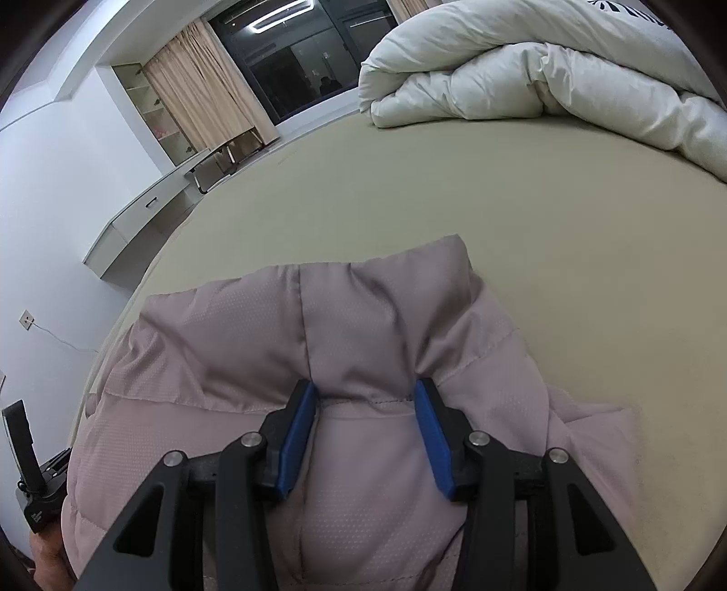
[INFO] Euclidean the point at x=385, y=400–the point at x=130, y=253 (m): 2.31
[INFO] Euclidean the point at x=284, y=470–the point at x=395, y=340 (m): 0.07
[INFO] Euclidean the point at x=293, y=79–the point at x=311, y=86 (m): 0.20
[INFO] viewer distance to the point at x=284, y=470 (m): 0.07
